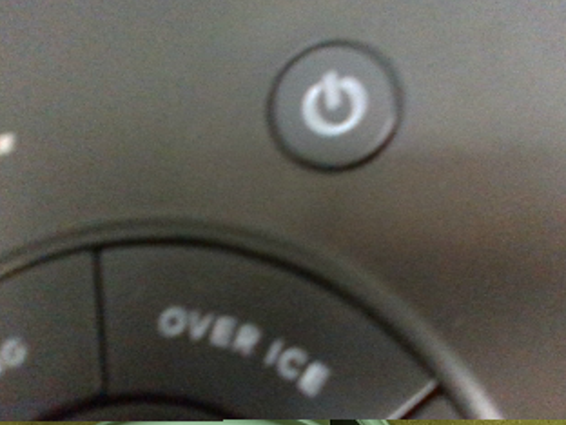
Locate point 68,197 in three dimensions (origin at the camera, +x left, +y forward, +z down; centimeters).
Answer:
(2.0, 5.3, -0.1)

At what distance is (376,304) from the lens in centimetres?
4.8

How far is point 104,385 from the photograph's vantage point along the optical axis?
4.9cm

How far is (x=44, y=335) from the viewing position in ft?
0.165

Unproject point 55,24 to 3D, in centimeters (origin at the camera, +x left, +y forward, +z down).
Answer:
(2.3, 5.6, -1.9)

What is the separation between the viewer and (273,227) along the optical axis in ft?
0.165

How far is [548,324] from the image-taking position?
0.155ft

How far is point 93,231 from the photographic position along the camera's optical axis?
0.170ft

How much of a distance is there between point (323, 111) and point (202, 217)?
0.049 ft

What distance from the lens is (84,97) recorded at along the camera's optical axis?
0.054 meters

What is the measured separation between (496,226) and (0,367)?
0.150 ft

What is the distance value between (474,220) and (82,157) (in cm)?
3.7

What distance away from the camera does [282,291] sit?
0.160 feet

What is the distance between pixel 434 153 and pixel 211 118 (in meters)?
0.021

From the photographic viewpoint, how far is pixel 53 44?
56 millimetres

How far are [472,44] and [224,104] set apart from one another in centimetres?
2.4

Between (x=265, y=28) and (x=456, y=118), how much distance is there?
20 mm

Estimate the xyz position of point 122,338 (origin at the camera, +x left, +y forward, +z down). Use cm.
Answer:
(1.4, 4.9, 1.1)
